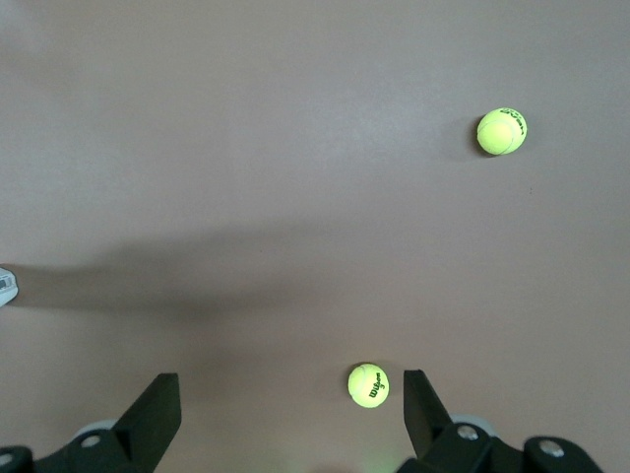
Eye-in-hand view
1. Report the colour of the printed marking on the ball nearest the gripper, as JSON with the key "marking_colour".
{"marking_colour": "black"}
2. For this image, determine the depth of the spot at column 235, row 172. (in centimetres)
61.6 centimetres
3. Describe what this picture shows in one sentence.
Two yellow-green tennis balls rest on a plain greyish surface, with a robot's black gripper fingers at the bottom and part of a white object at the left edge.
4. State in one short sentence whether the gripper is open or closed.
The gripper is open.
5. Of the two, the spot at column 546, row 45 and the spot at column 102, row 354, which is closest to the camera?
the spot at column 546, row 45
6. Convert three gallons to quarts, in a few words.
Twelve quarts.
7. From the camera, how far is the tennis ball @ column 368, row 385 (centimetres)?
62.0 centimetres
